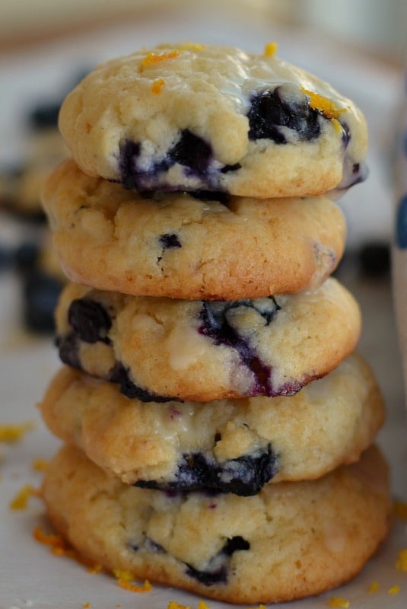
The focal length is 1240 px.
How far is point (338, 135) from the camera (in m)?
0.225
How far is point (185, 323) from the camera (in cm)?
22.8
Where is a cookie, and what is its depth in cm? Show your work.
Pixel: (225, 528)
Edge pixels: (52, 519), (383, 537)
Size in the image = √((383 - 52)² + (537 - 519)²) = 331 px
True size ≈ 6.4 cm
Distance from the camera = focal length × true size / size in the image = 1240 × 6.4 / 331 = 24.0 cm
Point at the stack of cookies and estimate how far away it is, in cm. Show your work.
Pixel: (211, 329)
Edge pixels: (189, 43), (234, 599)
Size in the image = √((234 - 189)² + (599 - 43)²) = 558 px
True size ≈ 10.4 cm
Distance from the camera = focal length × true size / size in the image = 1240 × 10.4 / 558 = 23.1 cm
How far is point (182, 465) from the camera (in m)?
0.230
